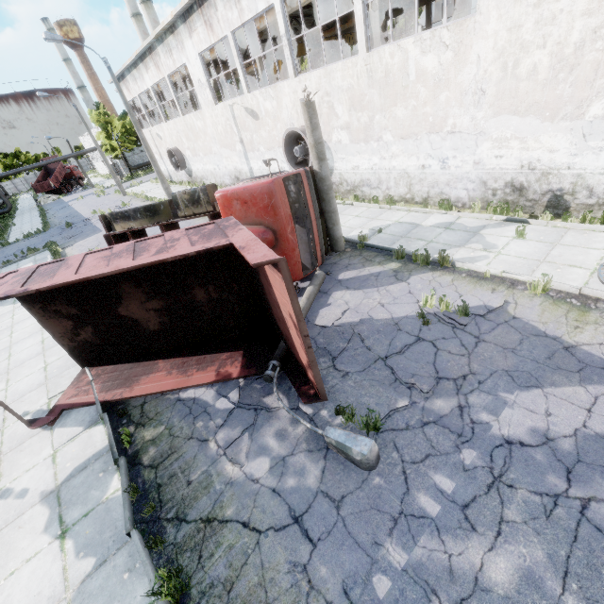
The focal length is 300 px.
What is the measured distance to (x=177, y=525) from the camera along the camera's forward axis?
4602mm

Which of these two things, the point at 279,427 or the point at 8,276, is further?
the point at 8,276

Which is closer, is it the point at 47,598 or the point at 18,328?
the point at 47,598

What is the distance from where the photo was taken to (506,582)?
333 cm

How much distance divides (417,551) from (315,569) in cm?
129

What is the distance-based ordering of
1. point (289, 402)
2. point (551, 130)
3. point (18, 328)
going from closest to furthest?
1. point (289, 402)
2. point (551, 130)
3. point (18, 328)

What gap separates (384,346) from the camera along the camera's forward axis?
6551 millimetres

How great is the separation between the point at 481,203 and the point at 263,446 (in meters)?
10.6

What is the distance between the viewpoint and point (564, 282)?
684 cm

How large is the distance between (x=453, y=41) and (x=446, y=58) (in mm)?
402

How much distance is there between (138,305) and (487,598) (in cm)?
774

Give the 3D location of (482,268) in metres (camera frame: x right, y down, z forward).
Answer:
(4.66, -0.86, 7.78)

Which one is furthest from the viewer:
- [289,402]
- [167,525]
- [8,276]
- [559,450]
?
[8,276]

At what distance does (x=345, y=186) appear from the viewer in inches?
583

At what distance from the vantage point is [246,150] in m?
19.5

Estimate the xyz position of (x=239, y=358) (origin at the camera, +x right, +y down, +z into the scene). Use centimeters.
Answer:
(-149, 133, 716)

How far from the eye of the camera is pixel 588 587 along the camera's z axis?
125 inches

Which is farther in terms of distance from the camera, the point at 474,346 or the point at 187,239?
the point at 474,346

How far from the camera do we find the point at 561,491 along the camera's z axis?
3857 millimetres

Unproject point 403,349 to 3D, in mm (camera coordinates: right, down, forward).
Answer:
(2138, 1004, 6363)

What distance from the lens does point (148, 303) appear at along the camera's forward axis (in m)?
7.15

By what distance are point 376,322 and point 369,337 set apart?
51 cm

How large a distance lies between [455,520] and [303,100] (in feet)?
30.6
